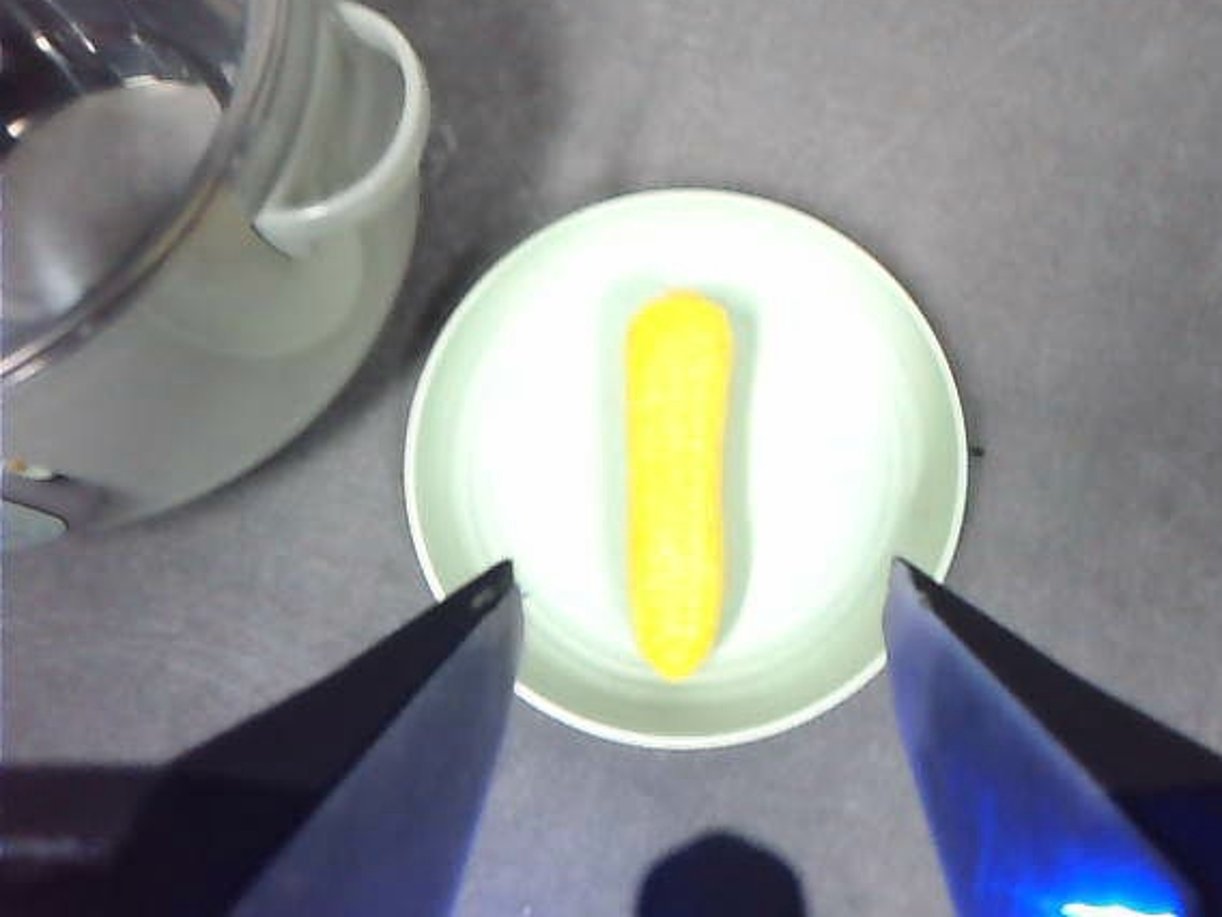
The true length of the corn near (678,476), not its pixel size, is 0.14 meters.
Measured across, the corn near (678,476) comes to 0.03 meters.
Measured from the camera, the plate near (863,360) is 0.37 meters away.
